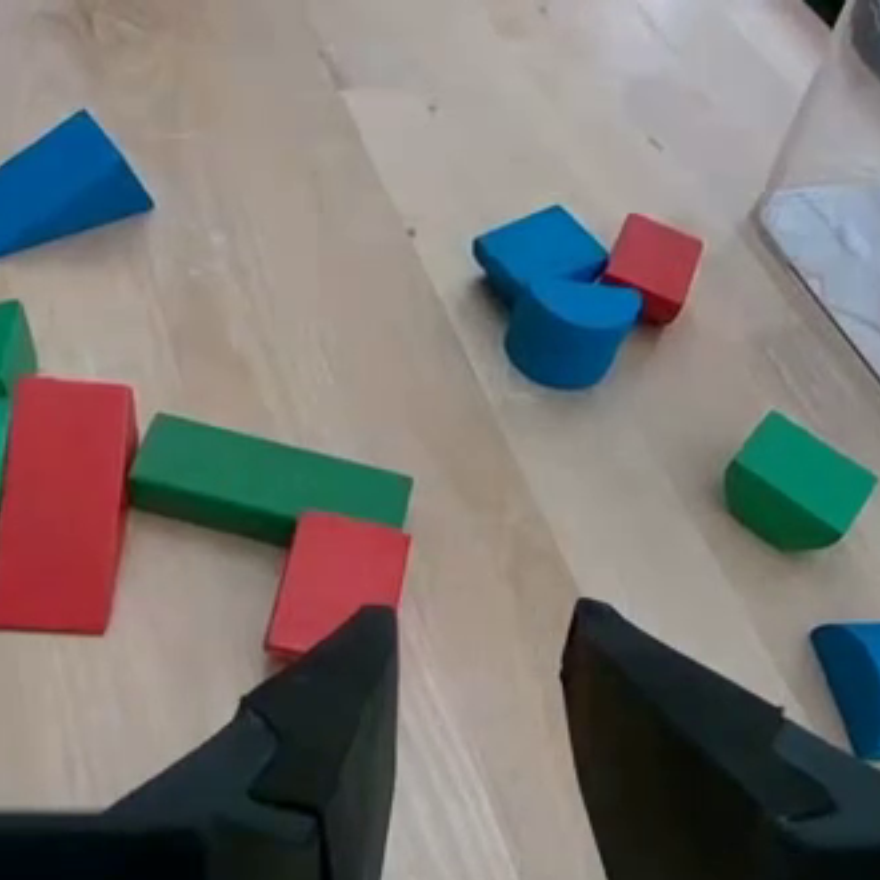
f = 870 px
Would swinging the camera left bring the green cube @ x=796, y=492 closer to the middle of the image?
1: no 2: yes
1
If the photo were rotated 90 degrees counterclockwise, would the green cube @ x=796, y=492 appear below or above the small red cube @ x=654, y=257?
1: below 2: above
2
If the camera image were accidentally flipped horizontally once, which side of the gripper would the chunky green block @ x=217, y=478 be on, right or left?
1: left 2: right
2
If someone accidentally deleted half the image and the small red cube @ x=654, y=257 survived, which half went, left or right?
1: right 2: left
2
